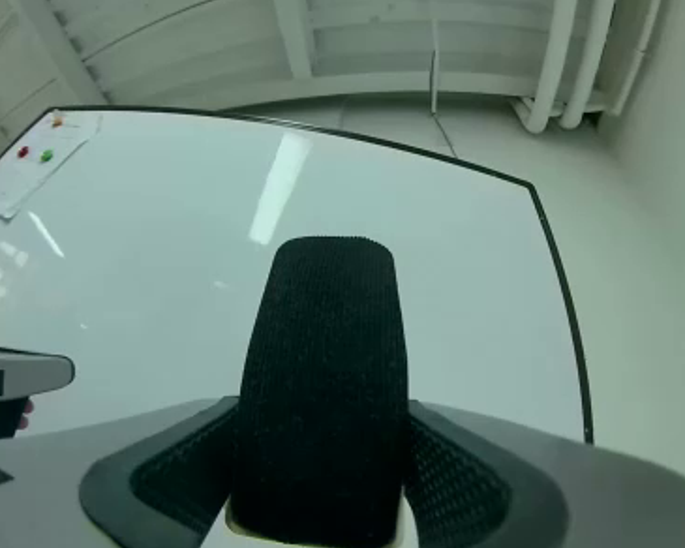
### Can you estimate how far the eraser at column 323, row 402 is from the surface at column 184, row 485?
51 mm

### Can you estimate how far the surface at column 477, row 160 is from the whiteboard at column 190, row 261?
1243 mm

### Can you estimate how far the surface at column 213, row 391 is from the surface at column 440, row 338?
279 mm

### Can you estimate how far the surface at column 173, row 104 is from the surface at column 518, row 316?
2250 mm

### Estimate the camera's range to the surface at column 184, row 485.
67 mm

